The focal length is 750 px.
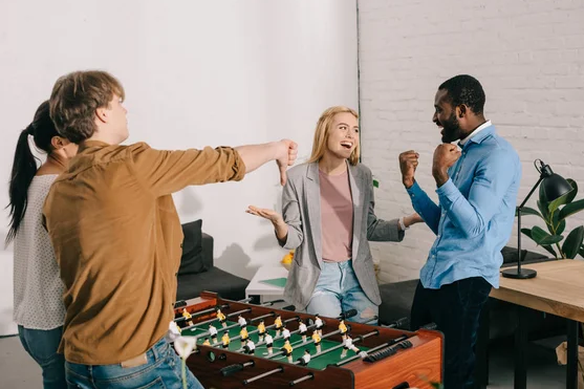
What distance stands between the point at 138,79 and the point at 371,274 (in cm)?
292

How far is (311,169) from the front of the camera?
3439 millimetres

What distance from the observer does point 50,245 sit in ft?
7.84

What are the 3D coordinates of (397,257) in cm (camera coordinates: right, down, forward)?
(86, 51, 612)

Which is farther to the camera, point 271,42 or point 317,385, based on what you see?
point 271,42

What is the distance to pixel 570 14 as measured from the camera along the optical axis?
449 cm

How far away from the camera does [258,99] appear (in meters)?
6.10

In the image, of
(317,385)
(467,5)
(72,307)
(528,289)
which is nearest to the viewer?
(72,307)

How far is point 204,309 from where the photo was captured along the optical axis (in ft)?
10.5

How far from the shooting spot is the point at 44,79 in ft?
17.2

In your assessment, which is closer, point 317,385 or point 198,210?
point 317,385

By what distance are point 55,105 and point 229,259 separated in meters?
4.27

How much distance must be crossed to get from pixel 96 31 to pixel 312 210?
9.19 feet

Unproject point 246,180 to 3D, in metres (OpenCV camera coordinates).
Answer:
(-0.37, -0.11, 6.11)

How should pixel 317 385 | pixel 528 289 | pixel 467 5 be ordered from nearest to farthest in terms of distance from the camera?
1. pixel 317 385
2. pixel 528 289
3. pixel 467 5

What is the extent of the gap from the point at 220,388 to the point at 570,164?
9.57 feet

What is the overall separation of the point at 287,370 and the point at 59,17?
12.3 ft

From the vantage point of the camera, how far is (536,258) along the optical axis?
14.9 feet

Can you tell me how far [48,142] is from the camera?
2501mm

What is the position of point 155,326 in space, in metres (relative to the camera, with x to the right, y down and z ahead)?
(-0.35, 0.34, 1.92)

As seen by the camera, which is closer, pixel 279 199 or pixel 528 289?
pixel 528 289

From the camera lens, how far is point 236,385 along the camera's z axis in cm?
252

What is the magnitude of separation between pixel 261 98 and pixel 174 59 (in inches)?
31.5
